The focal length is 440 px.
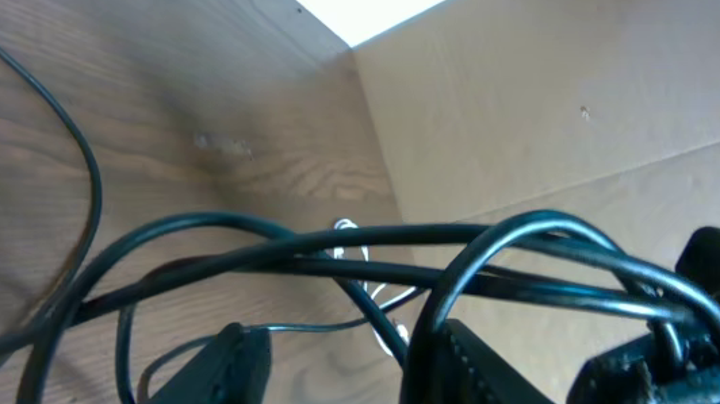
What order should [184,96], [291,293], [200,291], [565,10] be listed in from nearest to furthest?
[200,291]
[184,96]
[291,293]
[565,10]

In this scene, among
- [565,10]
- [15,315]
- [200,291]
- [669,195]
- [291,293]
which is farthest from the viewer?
[565,10]

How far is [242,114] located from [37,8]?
21.1cm

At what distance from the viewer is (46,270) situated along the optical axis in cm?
23.4

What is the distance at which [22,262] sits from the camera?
22.4cm

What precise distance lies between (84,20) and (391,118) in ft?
2.08

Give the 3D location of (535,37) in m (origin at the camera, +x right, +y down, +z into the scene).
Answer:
(0.312, -0.295, 0.786)

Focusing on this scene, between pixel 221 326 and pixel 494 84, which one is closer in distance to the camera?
pixel 221 326

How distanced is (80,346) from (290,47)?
49.8cm

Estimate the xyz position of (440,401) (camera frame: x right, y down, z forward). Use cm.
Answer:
(1.6, 3.9, 8.8)

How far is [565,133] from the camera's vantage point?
2.502 ft

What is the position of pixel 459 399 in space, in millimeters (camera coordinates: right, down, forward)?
(17, 34, 77)

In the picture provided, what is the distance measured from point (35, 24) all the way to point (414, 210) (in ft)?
2.22

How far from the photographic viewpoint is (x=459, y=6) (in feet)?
2.75

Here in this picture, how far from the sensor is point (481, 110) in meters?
0.82

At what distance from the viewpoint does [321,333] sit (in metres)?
0.48

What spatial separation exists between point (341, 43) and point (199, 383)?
876mm

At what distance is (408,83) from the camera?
0.87 m

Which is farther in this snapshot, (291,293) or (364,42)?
(364,42)

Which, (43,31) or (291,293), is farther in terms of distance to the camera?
(291,293)

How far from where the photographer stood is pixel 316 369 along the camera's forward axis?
0.45 m

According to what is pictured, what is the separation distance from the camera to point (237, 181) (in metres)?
0.42

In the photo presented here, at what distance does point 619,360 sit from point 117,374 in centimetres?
25.0
